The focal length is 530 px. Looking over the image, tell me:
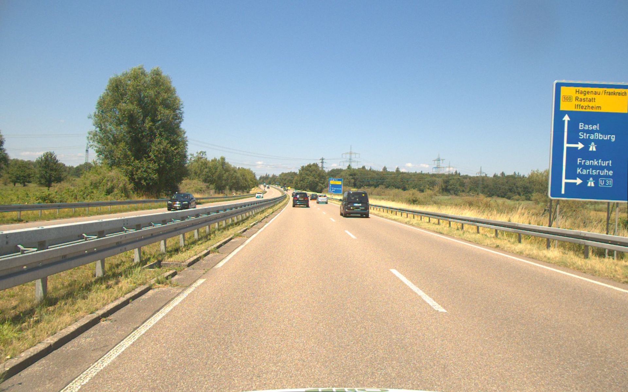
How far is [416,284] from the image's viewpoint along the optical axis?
915 cm

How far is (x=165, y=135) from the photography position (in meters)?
59.1

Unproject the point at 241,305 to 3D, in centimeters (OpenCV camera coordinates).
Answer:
(-104, 146, 714)

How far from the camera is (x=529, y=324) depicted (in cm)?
642

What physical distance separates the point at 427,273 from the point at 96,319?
21.0 ft

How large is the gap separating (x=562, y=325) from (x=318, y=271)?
4.99 metres

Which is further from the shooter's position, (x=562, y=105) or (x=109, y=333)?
(x=562, y=105)

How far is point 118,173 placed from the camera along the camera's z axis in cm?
5209

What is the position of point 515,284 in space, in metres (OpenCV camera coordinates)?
(3.48, 1.55, 9.36)

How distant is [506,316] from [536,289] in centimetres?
236

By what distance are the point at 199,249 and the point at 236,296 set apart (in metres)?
5.61

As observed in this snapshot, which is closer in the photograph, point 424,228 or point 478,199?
point 424,228

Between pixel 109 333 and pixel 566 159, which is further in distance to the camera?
pixel 566 159

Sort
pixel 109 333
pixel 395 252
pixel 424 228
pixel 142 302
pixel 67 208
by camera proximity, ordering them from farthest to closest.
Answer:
pixel 67 208 > pixel 424 228 > pixel 395 252 > pixel 142 302 > pixel 109 333

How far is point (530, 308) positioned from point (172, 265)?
6.78 m

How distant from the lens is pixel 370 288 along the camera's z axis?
337 inches

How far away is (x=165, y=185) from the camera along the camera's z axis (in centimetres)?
6598

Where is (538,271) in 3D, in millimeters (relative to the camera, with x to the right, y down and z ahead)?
(4554, 1565, 10942)

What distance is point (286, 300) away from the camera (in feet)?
24.7

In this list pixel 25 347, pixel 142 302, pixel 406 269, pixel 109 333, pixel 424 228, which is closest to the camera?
pixel 25 347

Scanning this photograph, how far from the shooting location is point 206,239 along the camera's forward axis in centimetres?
1615

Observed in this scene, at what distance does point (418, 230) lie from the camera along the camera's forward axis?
79.0 ft

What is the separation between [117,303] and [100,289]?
3.08ft
